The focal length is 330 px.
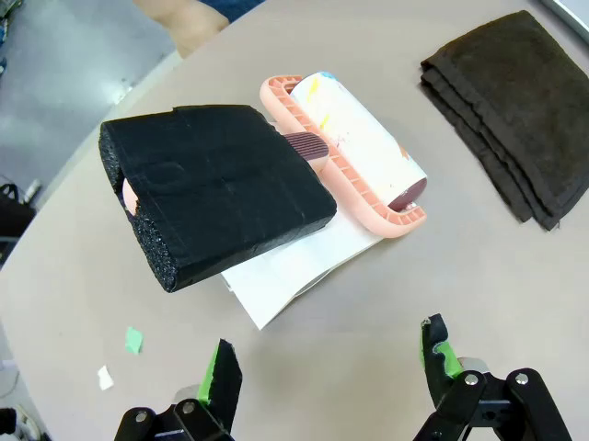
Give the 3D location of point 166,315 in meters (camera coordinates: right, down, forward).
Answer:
(-0.108, 0.075, 0.256)

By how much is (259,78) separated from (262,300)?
0.632 feet

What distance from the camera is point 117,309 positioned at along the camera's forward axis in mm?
266

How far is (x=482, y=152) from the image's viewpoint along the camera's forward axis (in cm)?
23.0

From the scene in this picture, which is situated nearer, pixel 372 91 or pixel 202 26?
pixel 372 91

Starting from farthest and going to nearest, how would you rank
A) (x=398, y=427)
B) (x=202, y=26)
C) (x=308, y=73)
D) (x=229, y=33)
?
(x=202, y=26) → (x=229, y=33) → (x=308, y=73) → (x=398, y=427)

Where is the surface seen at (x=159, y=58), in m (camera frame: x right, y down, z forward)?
(-0.531, -0.648, 1.111)

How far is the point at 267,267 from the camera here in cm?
19.8

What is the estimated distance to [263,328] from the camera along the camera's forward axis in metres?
0.241

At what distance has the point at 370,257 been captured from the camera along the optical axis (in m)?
0.237

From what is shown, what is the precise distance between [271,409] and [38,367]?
28.1 centimetres

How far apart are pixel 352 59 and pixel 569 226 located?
0.236m

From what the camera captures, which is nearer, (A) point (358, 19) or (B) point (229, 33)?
(A) point (358, 19)

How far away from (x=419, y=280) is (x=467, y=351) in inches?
2.61

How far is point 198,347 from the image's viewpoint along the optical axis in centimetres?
24.7

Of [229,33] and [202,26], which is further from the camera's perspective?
[202,26]

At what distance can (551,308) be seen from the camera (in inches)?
7.97

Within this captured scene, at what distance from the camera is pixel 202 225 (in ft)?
0.391

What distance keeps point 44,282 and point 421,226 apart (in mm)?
377

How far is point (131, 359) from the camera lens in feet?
0.838

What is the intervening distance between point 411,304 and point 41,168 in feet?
4.945

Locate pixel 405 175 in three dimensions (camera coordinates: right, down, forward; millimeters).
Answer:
(63, -29, 186)

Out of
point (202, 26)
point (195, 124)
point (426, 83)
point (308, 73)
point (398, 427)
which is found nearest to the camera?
point (195, 124)
